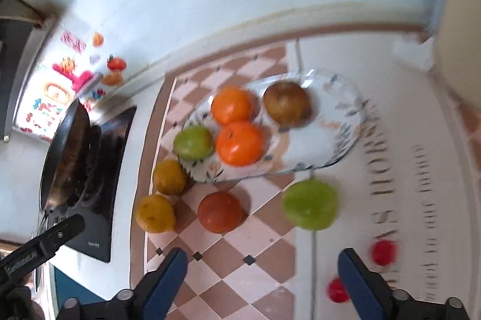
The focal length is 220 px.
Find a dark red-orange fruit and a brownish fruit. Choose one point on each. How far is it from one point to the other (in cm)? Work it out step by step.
Dark red-orange fruit: pixel (220, 211), depth: about 25.4 cm
Brownish fruit: pixel (287, 103), depth: about 24.8 cm
Offset across the image: about 15.4 cm
Depth offset = 25.4 - 24.8 = 0.6 cm
Straight-line distance = sqrt(offset across the image^2 + depth offset^2) = sqrt(15.4^2 + 0.6^2) = 15.4 cm
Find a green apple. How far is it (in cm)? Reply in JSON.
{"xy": [193, 142], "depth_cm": 29.2}
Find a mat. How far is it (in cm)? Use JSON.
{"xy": [249, 290], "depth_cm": 26.6}
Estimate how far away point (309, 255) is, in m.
0.253
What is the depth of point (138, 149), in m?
0.433
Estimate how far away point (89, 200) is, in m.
0.419
